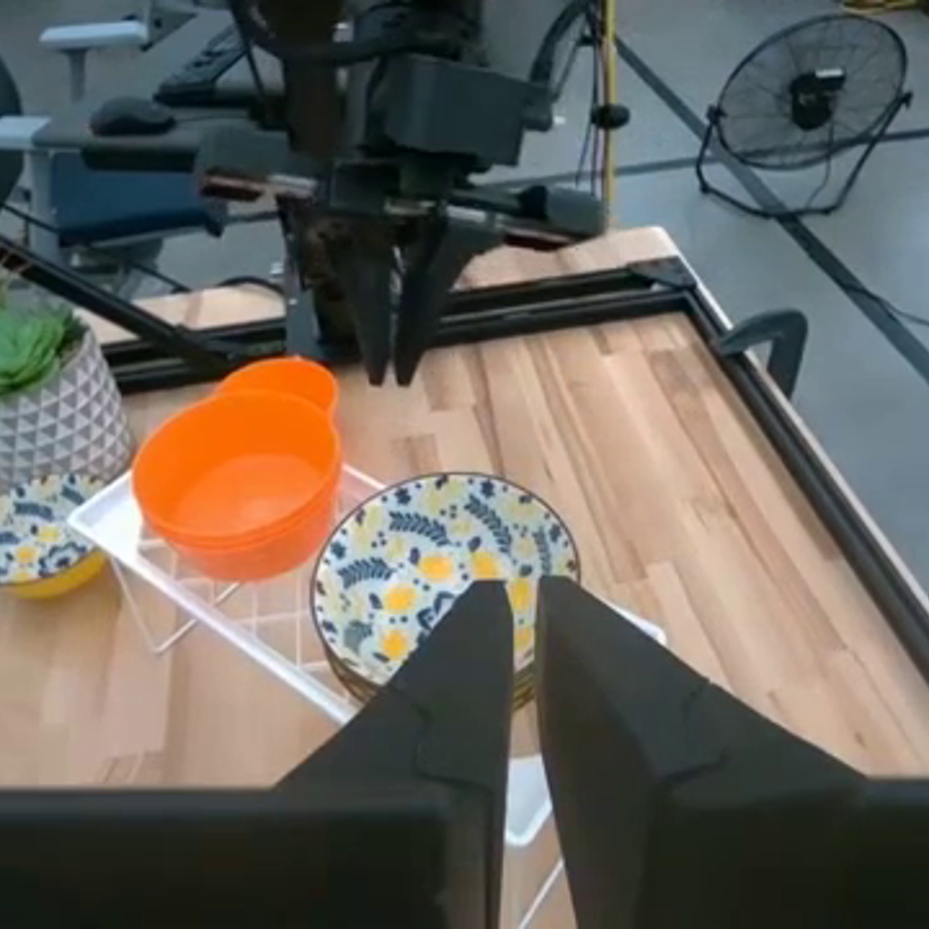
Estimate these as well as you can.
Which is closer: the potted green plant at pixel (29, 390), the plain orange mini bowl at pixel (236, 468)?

plain orange mini bowl

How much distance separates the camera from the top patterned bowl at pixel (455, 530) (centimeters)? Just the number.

43.2

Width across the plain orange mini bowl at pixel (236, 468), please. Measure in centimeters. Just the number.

11.5

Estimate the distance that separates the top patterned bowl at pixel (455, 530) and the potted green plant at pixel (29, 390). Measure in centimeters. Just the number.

42.8

